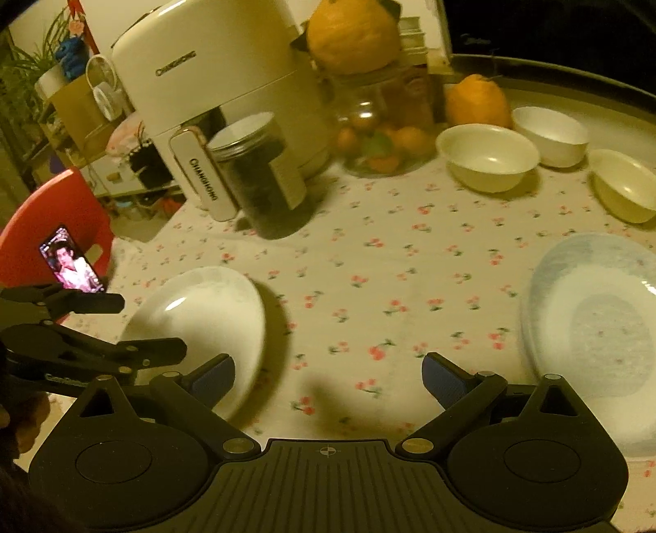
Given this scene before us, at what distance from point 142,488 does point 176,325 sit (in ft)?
0.865

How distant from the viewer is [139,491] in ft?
0.121

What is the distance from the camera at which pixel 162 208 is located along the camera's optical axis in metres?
1.007

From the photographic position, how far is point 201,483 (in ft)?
0.142

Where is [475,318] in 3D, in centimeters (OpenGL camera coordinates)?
(10.7, -2.6, -20.7)

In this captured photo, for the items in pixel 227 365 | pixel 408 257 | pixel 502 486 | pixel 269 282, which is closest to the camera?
pixel 502 486

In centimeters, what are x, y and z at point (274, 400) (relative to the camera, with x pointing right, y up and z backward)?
(-3.9, -8.4, -20.7)

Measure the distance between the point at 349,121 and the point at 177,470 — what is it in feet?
1.171

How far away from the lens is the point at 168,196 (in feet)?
3.076

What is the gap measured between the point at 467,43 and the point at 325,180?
27.8 cm

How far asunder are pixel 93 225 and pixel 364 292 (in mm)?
563

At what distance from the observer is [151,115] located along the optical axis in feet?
0.924

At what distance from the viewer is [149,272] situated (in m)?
0.362

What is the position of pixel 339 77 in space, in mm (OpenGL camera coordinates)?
(10, 224, -278)

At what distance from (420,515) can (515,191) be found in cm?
33.5

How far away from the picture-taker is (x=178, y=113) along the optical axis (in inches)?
10.91

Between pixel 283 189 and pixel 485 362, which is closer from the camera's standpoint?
pixel 485 362

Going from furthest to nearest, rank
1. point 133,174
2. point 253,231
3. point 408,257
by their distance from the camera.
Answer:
1. point 133,174
2. point 253,231
3. point 408,257

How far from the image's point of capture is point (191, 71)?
24.2 centimetres

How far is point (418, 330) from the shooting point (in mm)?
214

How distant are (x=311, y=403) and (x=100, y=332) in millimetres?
312

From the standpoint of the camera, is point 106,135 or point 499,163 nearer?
point 499,163

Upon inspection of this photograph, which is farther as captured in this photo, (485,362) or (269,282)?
(269,282)
